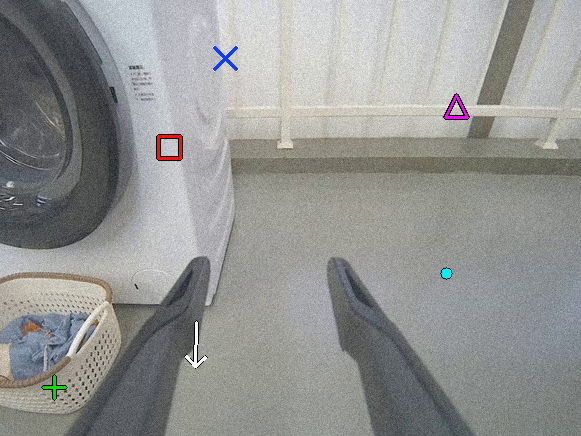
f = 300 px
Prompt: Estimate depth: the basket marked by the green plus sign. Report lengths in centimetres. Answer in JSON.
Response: {"value_cm": 39.6}

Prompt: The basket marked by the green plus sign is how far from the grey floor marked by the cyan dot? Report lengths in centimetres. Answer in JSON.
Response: {"value_cm": 82.5}

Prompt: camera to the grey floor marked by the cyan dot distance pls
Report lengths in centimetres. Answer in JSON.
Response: {"value_cm": 77.9}

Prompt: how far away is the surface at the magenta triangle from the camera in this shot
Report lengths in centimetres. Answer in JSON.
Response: {"value_cm": 126.5}

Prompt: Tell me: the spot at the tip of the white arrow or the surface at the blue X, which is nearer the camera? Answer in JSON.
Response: {"value": "spot at the tip of the white arrow"}

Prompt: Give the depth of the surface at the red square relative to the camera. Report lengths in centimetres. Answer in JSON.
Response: {"value_cm": 43.9}

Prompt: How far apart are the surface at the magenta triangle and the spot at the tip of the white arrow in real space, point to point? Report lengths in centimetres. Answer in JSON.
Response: {"value_cm": 131.6}

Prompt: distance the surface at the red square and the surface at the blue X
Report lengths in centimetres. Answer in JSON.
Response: {"value_cm": 89.4}

